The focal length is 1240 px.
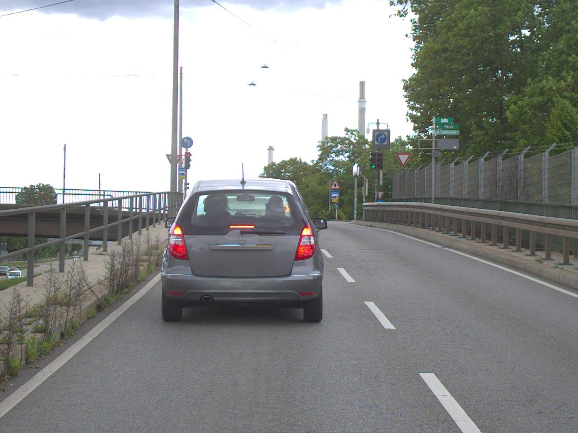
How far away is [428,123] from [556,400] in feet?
137

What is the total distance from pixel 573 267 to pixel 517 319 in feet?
23.5

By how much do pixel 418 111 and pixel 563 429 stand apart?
138 ft

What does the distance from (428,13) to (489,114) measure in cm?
562

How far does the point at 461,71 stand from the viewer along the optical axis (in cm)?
4393

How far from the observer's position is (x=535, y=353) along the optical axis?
1163 cm

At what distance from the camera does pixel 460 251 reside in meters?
28.5

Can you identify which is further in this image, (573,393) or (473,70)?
(473,70)

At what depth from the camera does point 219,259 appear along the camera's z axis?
42.8 feet

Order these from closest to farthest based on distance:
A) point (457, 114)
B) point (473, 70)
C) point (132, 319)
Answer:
1. point (132, 319)
2. point (473, 70)
3. point (457, 114)

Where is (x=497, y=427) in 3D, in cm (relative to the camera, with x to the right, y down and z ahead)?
(136, 136, 805)

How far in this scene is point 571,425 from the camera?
8175mm

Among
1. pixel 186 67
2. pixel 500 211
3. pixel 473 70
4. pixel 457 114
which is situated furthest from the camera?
pixel 186 67

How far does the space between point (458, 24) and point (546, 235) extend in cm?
2578

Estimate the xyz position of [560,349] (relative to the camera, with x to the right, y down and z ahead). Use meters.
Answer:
(2.64, 1.28, 11.98)

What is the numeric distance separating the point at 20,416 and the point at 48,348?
239cm

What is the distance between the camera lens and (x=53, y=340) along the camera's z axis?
1095 centimetres

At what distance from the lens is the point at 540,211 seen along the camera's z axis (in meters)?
27.5

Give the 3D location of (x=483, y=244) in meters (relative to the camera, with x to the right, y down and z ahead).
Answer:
(4.66, 0.67, 29.65)

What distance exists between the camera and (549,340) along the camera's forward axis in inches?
497

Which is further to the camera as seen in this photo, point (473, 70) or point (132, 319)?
point (473, 70)

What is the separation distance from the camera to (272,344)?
1201 cm

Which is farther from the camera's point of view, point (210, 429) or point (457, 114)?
point (457, 114)
